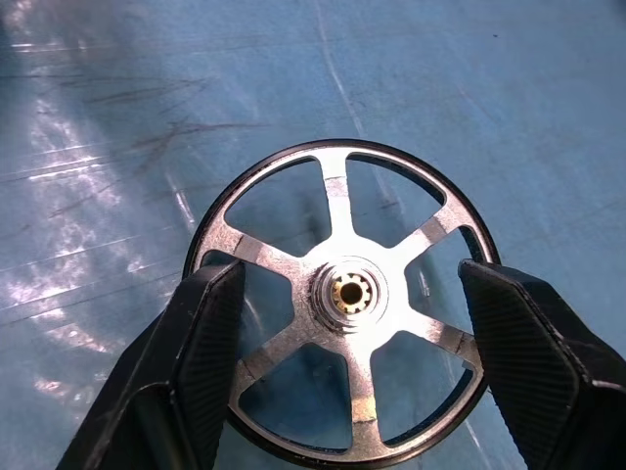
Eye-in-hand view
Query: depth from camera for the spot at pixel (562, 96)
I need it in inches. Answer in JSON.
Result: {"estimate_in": 8.7}
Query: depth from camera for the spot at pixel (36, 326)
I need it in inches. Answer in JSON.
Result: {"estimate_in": 3.9}
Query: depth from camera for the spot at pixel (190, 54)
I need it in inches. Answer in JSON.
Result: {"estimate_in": 5.6}
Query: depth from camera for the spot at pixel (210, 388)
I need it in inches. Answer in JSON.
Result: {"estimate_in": 2.8}
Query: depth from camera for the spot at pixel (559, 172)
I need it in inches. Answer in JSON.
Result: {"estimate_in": 7.6}
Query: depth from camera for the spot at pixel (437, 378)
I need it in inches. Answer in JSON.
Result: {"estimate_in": 5.1}
